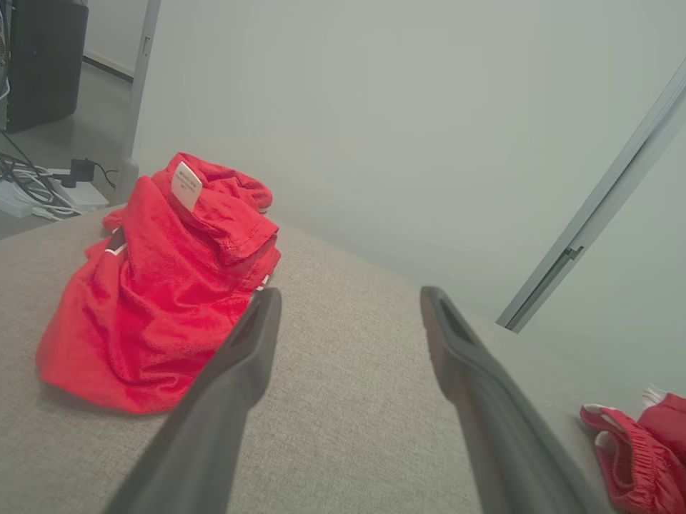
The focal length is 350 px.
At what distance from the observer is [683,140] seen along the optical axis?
626mm

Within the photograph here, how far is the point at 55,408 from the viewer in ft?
0.632

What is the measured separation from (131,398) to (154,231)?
0.387 feet

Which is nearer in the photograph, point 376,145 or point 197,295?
point 197,295

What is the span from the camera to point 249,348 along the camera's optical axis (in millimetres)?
82

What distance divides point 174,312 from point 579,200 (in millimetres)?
763

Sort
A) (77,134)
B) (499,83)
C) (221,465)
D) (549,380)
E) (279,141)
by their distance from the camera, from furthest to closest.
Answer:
(77,134)
(279,141)
(499,83)
(549,380)
(221,465)

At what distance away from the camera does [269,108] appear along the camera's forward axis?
2.375 feet

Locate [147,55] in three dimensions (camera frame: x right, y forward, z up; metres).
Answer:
(-0.400, 0.718, 0.413)

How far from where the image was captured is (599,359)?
826mm

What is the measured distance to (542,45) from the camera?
0.607 m

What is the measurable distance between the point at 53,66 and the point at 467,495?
6.143ft

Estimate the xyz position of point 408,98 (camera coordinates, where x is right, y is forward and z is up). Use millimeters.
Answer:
(126, 675, 306)

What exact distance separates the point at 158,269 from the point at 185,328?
54 millimetres

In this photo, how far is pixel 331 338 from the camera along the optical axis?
31.4 cm

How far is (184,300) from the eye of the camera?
26.2cm

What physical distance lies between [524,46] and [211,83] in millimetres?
607

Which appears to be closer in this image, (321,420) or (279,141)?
(321,420)

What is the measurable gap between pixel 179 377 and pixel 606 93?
0.803 metres

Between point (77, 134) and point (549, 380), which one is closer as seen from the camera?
point (549, 380)

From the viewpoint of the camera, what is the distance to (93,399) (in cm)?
19.1

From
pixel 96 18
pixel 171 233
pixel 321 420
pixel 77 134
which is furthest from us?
pixel 96 18

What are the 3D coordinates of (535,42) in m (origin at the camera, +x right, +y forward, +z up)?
(0.345, 0.607, 0.386)
